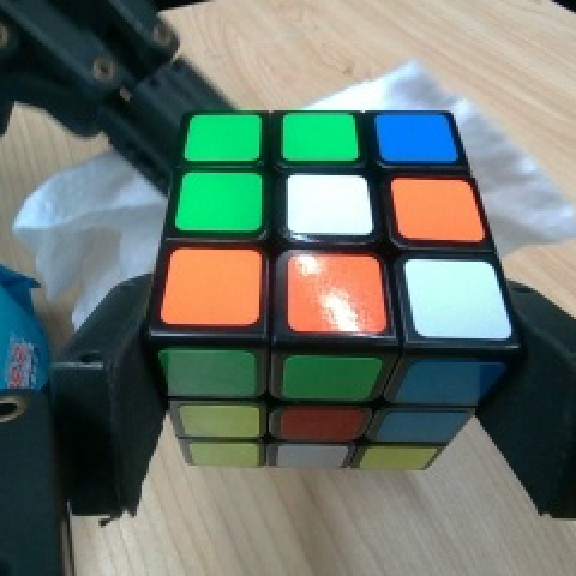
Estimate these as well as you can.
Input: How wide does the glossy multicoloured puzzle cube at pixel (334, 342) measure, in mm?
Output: 48 millimetres wide.
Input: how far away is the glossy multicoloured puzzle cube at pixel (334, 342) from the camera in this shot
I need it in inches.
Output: Its depth is about 2.6 inches.
